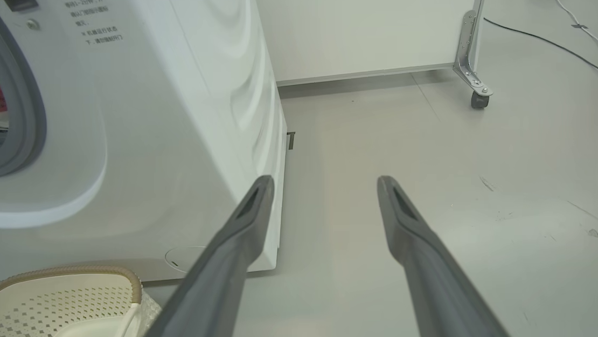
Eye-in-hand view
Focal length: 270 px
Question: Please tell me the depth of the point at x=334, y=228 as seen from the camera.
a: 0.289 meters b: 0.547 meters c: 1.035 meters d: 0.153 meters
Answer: b

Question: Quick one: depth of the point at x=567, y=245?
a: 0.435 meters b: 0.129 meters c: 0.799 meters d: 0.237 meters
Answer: a

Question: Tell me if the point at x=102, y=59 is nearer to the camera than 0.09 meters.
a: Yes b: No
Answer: b

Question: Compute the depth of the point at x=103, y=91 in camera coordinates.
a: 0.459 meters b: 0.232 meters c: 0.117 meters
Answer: b

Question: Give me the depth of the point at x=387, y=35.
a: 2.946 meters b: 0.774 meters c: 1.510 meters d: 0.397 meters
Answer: b

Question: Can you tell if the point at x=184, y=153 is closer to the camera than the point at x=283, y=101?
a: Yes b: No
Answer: a

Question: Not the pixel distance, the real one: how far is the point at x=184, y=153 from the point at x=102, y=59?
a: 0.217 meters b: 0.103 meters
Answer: b

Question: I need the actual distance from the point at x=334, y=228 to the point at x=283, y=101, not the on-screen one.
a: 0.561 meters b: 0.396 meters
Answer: a

